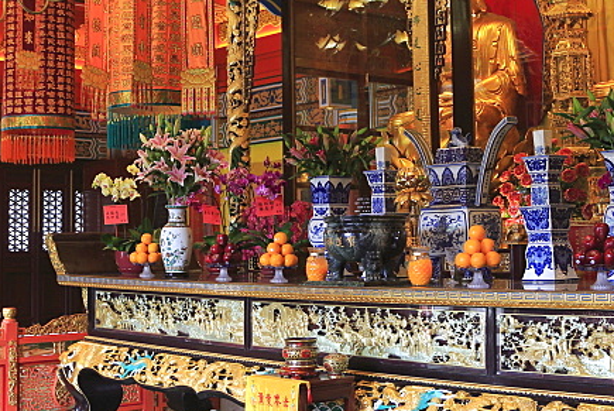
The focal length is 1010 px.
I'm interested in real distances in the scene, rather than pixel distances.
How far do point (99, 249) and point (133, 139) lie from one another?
948 mm

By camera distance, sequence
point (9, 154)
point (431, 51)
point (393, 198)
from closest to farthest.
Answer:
1. point (393, 198)
2. point (431, 51)
3. point (9, 154)

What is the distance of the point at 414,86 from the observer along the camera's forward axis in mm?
5403

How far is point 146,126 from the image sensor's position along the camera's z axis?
6.79 metres

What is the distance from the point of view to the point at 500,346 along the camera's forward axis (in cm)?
351

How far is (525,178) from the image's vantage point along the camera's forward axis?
508 cm

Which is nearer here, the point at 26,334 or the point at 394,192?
the point at 394,192

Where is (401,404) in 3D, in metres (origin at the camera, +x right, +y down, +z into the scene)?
(0.35, 0.73, 3.78)

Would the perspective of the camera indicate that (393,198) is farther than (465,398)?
Yes

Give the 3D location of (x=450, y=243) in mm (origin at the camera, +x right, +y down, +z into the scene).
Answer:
(582, 152, 4083)

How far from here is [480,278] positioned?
371 cm

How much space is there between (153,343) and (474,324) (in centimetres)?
215

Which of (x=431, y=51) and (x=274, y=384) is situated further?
(x=431, y=51)

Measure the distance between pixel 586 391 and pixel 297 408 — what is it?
1051mm

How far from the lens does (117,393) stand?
5.86 m

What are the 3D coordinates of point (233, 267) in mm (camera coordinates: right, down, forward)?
(-371, 312, 5210)

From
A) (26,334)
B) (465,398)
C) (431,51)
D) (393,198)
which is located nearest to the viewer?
(465,398)

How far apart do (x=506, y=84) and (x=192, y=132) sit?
1.73 m

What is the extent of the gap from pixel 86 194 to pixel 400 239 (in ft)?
31.7

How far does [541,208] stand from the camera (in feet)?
11.6

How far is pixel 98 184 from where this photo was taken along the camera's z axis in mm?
5658

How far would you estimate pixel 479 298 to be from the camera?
137 inches

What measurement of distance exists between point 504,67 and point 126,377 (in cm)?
262
